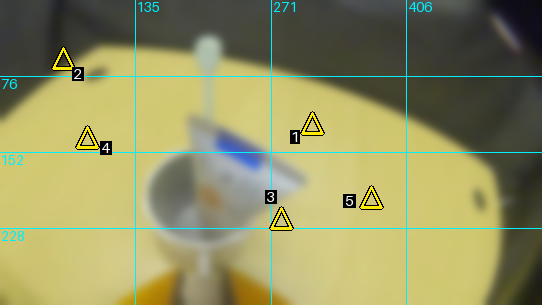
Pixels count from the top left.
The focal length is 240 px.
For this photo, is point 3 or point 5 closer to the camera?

It looks like point 3 is nearer.

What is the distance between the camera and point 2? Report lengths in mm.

Looks like 599 mm.

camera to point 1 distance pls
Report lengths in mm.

Its depth is about 368 mm.

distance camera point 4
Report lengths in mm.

Maybe 266 mm.

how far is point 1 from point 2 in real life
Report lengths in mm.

I get 968 mm.

